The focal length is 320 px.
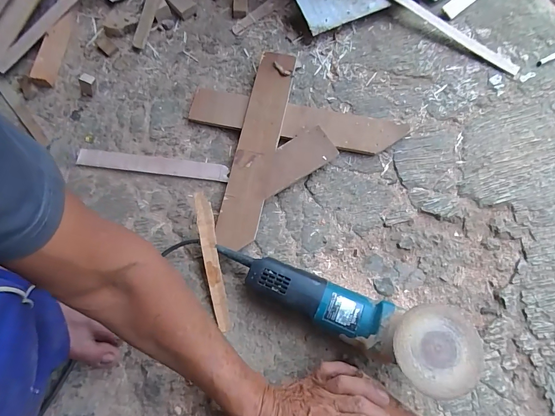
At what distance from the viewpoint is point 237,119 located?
20.87 inches

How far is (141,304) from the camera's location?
29.8 centimetres

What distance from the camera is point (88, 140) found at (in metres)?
0.536

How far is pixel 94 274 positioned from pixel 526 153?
0.623 metres

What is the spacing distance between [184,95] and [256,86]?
13.0cm

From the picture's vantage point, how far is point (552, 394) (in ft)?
1.364

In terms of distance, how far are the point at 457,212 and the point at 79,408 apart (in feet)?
2.001

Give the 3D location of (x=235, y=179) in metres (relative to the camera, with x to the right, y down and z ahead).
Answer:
(-0.067, -0.046, 0.500)

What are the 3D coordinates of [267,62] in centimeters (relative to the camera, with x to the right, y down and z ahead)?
(-1.8, -25.4, 55.1)

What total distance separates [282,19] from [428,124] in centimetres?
33.0

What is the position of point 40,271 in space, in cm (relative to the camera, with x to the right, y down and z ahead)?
(-17.8, 4.7, 23.4)

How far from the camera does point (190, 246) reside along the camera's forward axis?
0.482 metres

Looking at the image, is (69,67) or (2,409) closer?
(2,409)

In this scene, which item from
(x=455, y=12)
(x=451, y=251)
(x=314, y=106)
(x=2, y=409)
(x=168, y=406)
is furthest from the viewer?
(x=455, y=12)

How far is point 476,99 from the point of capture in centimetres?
55.1

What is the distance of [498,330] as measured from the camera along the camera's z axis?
1.455 feet

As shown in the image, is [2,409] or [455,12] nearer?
[2,409]

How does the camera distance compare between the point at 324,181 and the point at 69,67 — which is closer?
the point at 324,181

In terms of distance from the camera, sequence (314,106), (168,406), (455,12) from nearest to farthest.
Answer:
(168,406)
(314,106)
(455,12)

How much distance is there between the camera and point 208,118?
0.537m

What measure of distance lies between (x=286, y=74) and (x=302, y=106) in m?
0.059

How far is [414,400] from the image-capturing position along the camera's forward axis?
41.8cm

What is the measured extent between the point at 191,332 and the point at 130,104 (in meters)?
0.427
